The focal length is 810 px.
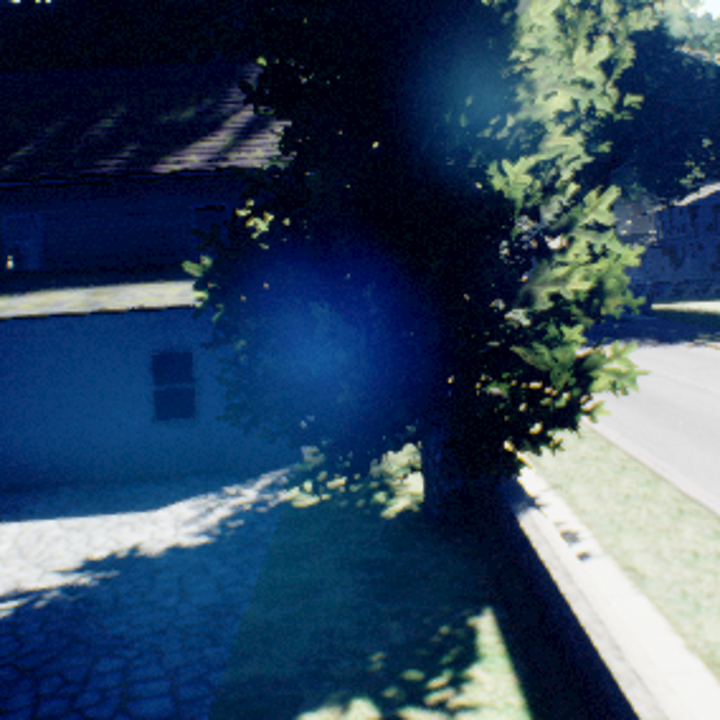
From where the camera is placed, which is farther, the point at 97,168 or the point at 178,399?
the point at 97,168

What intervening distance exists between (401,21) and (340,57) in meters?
1.12

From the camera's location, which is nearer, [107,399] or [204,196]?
[107,399]

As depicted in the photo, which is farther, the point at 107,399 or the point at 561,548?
the point at 107,399

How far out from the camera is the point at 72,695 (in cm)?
877

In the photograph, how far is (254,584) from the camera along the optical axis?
36.8ft

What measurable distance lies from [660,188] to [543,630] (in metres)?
54.7

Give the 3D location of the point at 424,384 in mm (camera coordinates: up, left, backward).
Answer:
(-255, -953, -11800)

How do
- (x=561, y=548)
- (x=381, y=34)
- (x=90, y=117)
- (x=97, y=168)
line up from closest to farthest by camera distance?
(x=561, y=548)
(x=381, y=34)
(x=97, y=168)
(x=90, y=117)

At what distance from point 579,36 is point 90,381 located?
1951 centimetres

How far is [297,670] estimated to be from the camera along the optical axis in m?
8.81

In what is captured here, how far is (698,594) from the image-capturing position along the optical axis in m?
9.37

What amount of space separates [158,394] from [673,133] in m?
48.2

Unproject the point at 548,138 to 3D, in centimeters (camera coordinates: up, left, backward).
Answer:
(346, -293, -1197)

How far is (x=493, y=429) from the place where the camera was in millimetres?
11469

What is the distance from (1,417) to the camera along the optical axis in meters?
17.8

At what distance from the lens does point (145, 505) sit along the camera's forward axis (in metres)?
15.5

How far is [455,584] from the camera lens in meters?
10.6

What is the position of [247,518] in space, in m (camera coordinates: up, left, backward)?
(-2.43, 1.79, -14.14)

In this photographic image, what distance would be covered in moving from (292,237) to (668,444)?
9.40 m

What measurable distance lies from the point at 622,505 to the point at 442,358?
3753mm

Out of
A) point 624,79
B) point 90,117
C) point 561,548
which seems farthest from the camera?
point 624,79

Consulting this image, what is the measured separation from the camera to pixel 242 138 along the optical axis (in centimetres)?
2294
